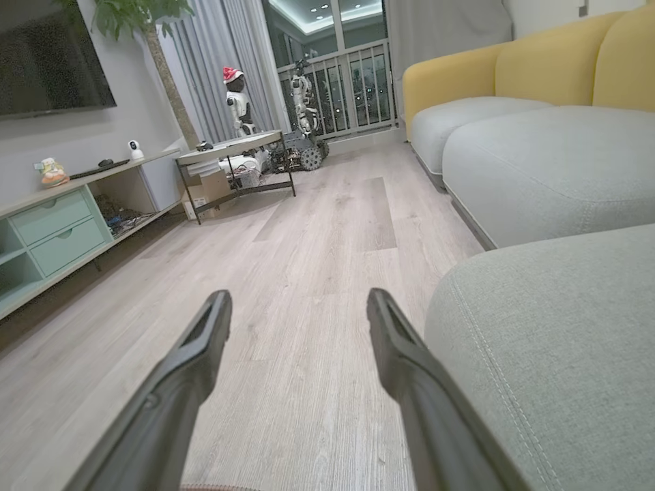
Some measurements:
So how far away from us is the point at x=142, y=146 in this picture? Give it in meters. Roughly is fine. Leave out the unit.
2.50

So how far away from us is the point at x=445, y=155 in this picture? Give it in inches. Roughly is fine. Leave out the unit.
63

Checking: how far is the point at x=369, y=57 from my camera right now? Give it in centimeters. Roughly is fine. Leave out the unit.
353

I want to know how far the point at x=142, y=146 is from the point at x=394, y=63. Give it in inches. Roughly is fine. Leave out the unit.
96

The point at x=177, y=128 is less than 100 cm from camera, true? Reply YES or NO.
NO

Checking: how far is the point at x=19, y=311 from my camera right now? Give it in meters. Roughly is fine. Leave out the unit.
1.55

